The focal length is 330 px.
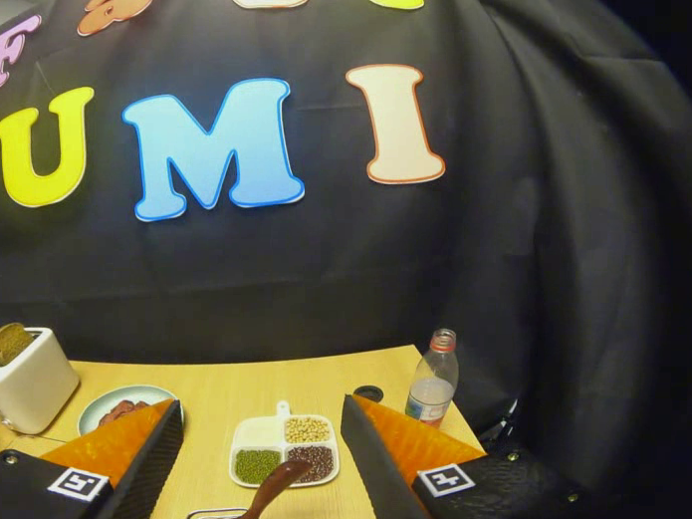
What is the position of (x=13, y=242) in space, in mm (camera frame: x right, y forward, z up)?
(-751, 436, 56)

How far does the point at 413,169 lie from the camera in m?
0.60

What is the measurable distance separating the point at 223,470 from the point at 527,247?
0.72m

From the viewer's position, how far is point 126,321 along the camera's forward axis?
0.56 meters

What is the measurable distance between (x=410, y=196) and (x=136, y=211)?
0.54 m

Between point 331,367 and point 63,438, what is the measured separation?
532mm

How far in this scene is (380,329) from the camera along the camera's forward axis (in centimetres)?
66.5

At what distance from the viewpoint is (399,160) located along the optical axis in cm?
59.1

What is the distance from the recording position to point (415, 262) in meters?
0.64

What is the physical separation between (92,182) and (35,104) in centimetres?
32.2

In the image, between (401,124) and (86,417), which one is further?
(401,124)

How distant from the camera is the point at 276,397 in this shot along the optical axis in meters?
0.49

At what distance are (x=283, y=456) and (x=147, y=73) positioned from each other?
2.705 feet

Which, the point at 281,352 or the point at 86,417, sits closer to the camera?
the point at 86,417

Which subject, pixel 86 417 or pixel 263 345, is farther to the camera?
pixel 263 345

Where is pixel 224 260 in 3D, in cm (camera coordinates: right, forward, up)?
(-22.7, 57.0, -0.2)

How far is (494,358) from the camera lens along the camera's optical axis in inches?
27.49

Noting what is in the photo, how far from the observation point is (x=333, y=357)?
2.016 ft

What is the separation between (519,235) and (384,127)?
1.231 feet

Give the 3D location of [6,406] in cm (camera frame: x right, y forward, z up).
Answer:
(-53.1, 23.7, -28.8)

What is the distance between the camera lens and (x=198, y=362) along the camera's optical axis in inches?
24.06
